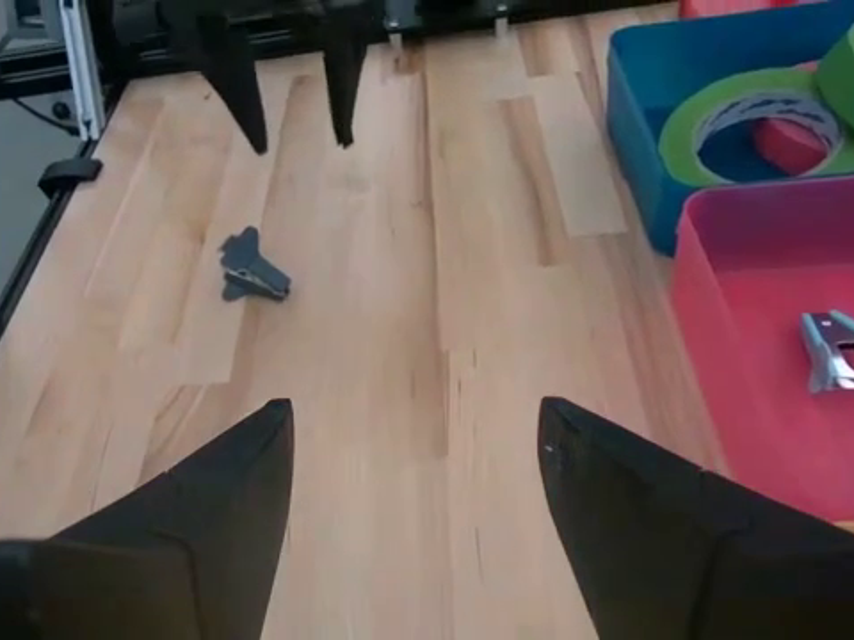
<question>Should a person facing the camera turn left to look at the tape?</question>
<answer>yes</answer>
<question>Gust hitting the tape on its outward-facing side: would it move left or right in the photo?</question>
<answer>left</answer>
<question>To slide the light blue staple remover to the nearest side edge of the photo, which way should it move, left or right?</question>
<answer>right</answer>
